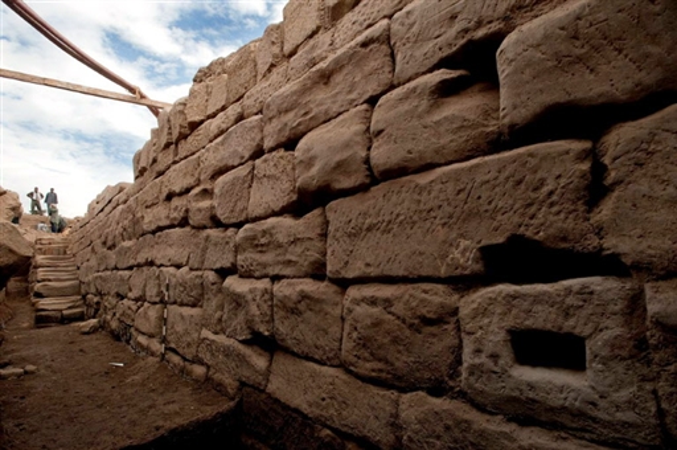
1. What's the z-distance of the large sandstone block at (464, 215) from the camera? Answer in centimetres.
Maybe 210.2 centimetres.
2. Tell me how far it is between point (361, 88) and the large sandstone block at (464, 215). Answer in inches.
Just about 37.3 inches.
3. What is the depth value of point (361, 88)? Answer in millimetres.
Close to 2536 millimetres.
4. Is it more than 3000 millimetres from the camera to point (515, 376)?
No
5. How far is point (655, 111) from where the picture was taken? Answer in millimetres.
Around 1775 millimetres.
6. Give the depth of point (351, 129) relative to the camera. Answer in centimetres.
Estimated at 254.0 centimetres.
